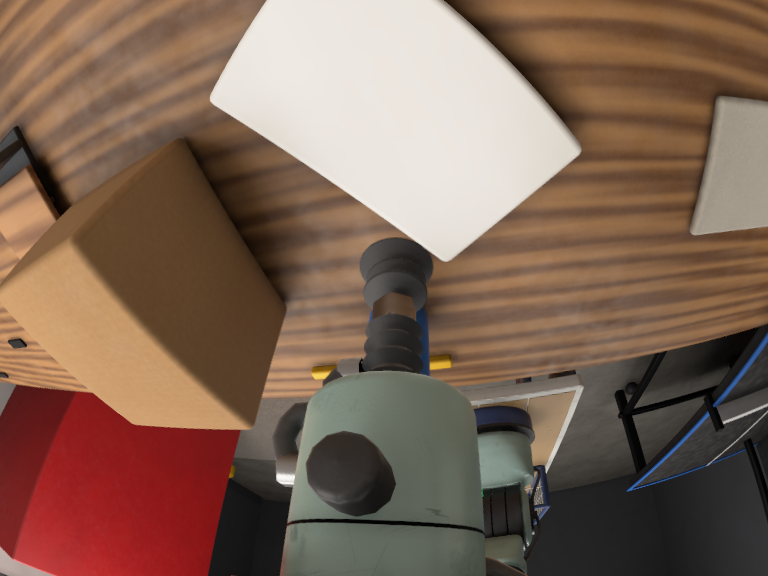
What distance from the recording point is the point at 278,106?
26.6 cm

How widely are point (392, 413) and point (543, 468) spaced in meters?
0.964

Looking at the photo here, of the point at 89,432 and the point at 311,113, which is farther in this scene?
the point at 89,432

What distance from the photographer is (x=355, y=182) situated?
313 millimetres

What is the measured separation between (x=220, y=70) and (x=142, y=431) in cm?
240.1

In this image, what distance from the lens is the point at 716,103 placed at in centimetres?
23.6

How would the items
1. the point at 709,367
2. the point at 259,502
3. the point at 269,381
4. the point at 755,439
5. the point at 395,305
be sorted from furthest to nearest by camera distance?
the point at 259,502
the point at 709,367
the point at 755,439
the point at 269,381
the point at 395,305

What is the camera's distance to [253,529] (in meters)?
4.670

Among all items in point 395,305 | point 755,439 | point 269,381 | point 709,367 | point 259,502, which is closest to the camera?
point 395,305

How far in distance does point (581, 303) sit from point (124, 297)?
0.508 meters

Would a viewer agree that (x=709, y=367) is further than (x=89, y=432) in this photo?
Yes

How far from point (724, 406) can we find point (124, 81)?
2.045 meters

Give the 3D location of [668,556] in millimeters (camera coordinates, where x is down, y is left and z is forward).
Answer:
(3551, -3762, 2921)

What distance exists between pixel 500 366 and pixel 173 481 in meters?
2.511

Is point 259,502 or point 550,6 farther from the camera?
point 259,502

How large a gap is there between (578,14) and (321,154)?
0.256 meters

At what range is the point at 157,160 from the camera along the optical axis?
27.6cm

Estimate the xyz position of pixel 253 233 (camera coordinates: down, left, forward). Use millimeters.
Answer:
(-62, 148, 399)

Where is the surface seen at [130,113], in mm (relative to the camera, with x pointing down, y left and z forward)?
(-182, 264, 293)

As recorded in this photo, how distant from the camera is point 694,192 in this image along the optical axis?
0.316 m

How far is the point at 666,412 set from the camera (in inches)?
106.96

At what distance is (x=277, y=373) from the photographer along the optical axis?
0.597 metres

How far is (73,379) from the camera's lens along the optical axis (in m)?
0.744
